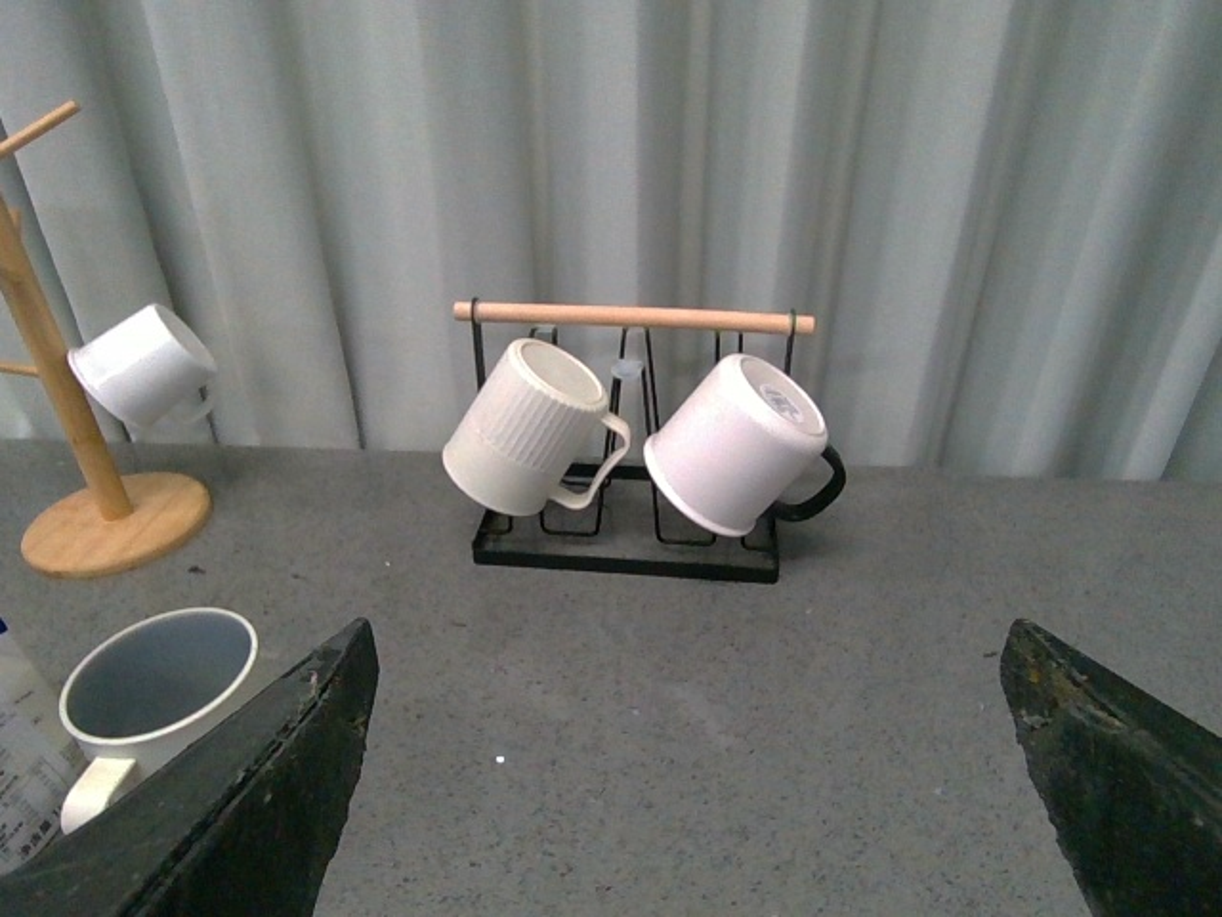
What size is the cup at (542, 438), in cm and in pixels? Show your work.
Actual size ≈ 11.6 cm
Opposite edges: (496, 511), (587, 368)
Size in the image = sqrt((587 - 496)^2 + (511 - 368)^2) = 169 px
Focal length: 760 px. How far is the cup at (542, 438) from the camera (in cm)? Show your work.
Depth = focal length * actual size / size in the image = 760 * 11.6 / 169 = 52.2 cm
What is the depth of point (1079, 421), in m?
0.67
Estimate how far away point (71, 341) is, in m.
0.66
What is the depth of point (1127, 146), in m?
0.54
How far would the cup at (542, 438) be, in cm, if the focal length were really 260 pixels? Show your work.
Depth = focal length * actual size / size in the image = 260 * 11.6 / 169 = 17.8 cm
